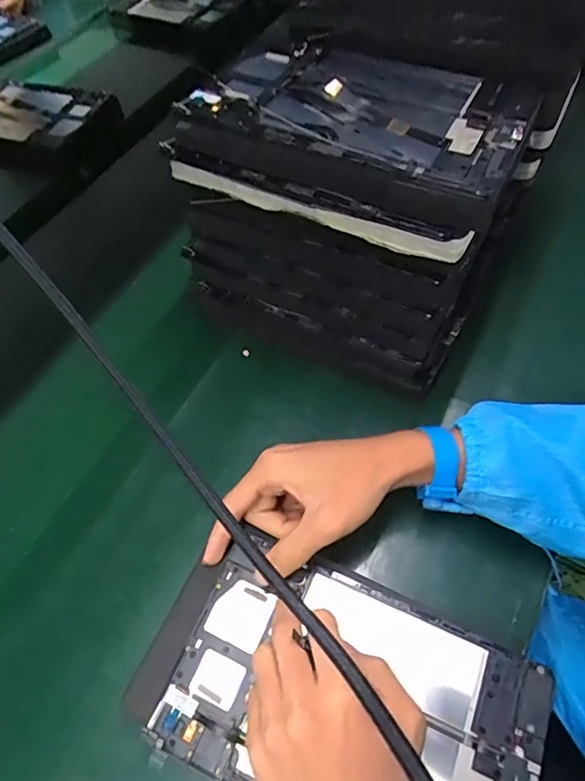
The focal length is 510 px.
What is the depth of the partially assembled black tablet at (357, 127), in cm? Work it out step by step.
Endpoints: (193, 91), (515, 171)
Real span ≈ 25.2 cm
Span in pixels = √((515 - 193)² + (171 - 91)²) = 332 px
Distance from the camera = focal length × real span / span in pixels = 510 × 25.2 / 332 = 38.7 cm
